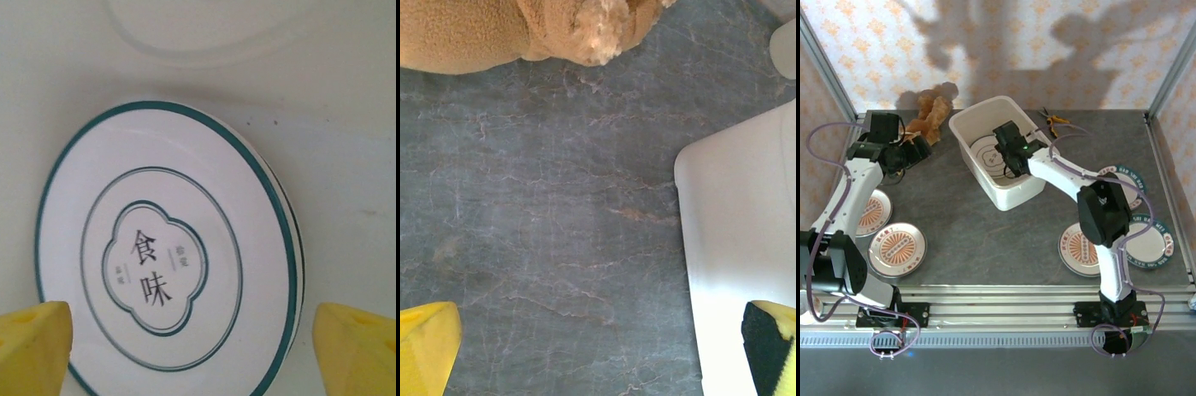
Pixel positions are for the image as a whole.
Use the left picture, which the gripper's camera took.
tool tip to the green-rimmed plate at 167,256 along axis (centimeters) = 8.0
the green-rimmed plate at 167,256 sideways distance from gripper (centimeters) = 1.4 left
